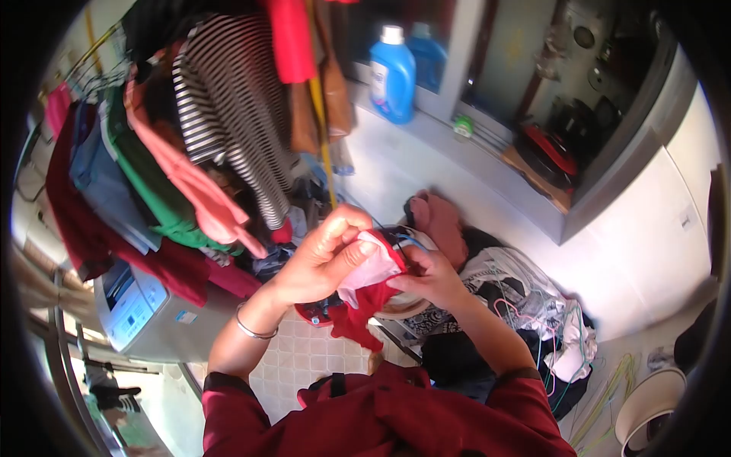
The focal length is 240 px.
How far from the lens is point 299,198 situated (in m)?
1.340

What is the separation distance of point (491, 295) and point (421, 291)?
38.8 cm

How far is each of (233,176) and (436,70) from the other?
693mm

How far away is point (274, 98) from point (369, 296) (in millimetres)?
558

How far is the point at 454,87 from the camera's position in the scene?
0.564 metres

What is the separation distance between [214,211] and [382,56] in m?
0.576

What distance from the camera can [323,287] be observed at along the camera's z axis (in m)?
0.206

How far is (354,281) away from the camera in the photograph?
230 millimetres

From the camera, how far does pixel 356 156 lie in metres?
0.965

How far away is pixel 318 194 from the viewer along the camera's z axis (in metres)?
1.276

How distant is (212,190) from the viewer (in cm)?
35.4

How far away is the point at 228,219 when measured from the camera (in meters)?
0.424

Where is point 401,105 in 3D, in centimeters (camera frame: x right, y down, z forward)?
(9.2, -34.4, 62.1)

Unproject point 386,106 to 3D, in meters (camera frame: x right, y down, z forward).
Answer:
(0.053, -0.356, 0.655)

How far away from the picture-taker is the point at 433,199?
682 mm

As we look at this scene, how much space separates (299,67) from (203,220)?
39.6cm

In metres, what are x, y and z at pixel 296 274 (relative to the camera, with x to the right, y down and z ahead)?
(-0.067, 0.048, 0.205)

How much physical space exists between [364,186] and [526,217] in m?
0.726
